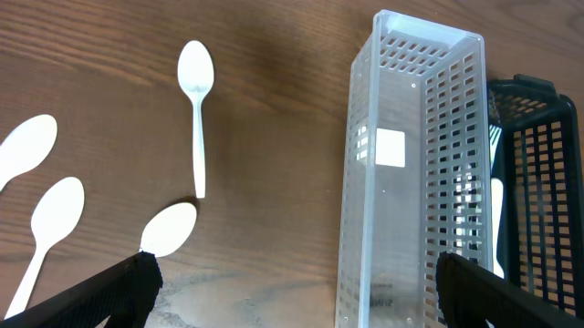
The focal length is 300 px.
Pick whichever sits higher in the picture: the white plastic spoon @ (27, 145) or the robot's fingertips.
the white plastic spoon @ (27, 145)
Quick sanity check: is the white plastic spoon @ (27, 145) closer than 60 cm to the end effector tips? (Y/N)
Y
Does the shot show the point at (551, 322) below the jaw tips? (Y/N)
Y
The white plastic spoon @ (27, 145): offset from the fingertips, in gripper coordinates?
25.5 cm left, 3.5 cm down, 18.8 cm forward
